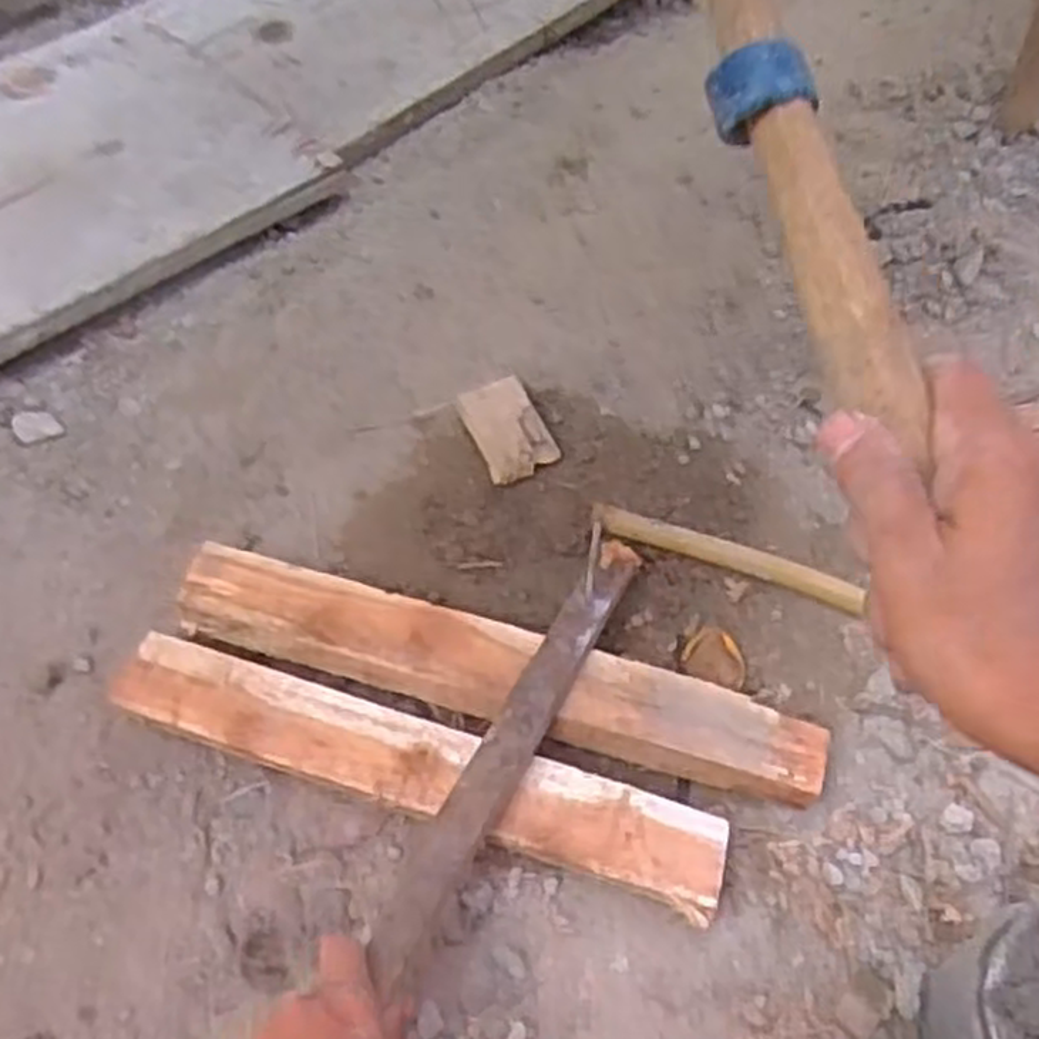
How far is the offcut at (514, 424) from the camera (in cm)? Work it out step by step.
Edges: (485, 384), (531, 476)
Physical span ≈ 8.6 cm
Apparent span = √((531 - 485)² + (476 - 384)²) = 103 px
Focal length ≈ 1040 px
Depth = focal length · physical span / apparent span = 1040 · 8.6 / 103 = 86.8 cm
